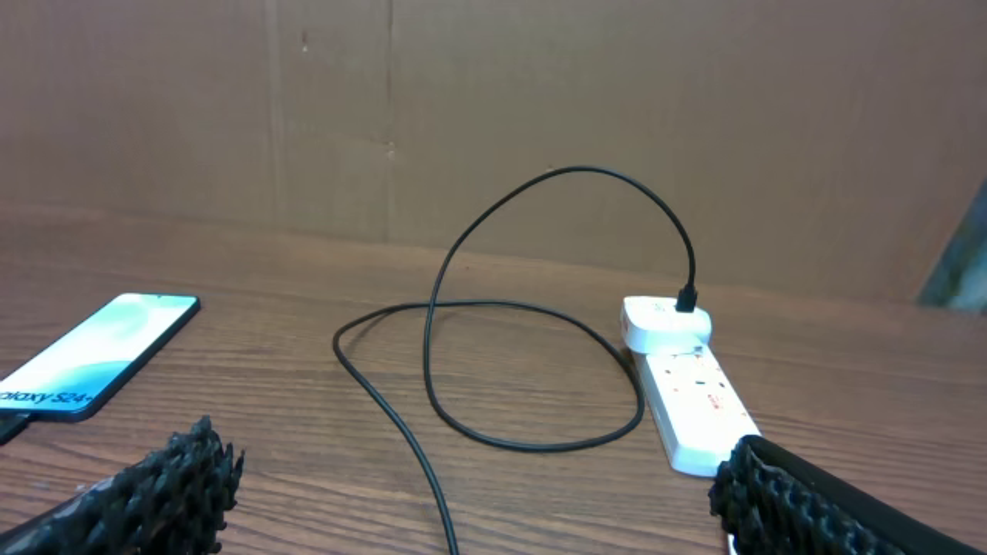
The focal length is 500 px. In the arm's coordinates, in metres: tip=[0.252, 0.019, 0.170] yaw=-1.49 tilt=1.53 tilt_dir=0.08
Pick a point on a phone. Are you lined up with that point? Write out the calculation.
Phone: at (64, 384)
Going straight down, the gripper lands: below the picture
Offset right in the picture ≈ -0.289 m
Offset up in the picture ≈ 0.207 m
Picture right, in the arm's axes = (cos(yaw), sin(yaw)) = (cos(-1.49), sin(-1.49)) = (0.081, -0.997)
Picture up, in the arm's axes = (-sin(yaw), cos(yaw)) = (0.997, 0.081)
Move = offset right × picture right + offset up × picture up = -0.289 × (0.081, -0.997) + 0.207 × (0.997, 0.081) = (0.183, 0.305) m
Goal = tip + move = (0.252, 0.019) + (0.183, 0.305) = (0.435, 0.324) m
Length of the move = √(0.183² + 0.305²) = 0.356 m
Lined up (within 0.02 m)? 0.356 ≥ 0.02, so no
